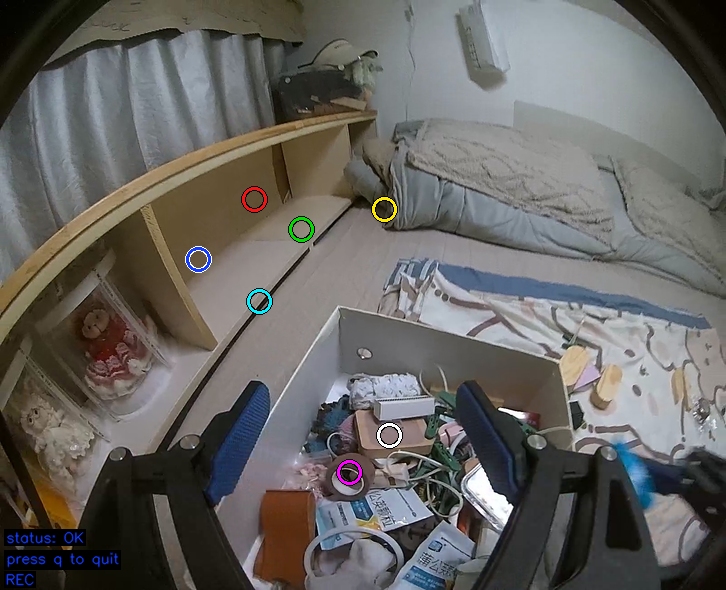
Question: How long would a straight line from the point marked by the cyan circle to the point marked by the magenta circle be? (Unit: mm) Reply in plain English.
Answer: Between the point marked by the cyan circle and the point marked by the magenta circle, the distance is 369 mm.

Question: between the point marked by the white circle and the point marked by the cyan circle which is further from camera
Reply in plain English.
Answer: Depth comparison of the point marked by the white circle and the point marked by the cyan circle: the farther is the point marked by the cyan circle.

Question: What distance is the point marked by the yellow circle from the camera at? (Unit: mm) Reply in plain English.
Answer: Looking through the camera, the point marked by the yellow circle is about 841 mm away.

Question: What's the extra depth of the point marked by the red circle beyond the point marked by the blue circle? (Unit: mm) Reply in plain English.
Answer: The depth offset of the point marked by the red circle relative to the point marked by the blue circle is 162 mm.

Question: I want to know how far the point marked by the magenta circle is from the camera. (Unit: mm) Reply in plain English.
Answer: Along the camera's viewing axis, the point marked by the magenta circle is 220 mm out.

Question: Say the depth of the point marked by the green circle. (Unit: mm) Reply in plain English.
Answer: In camera coordinates, the point marked by the green circle has a depth of 712 mm.

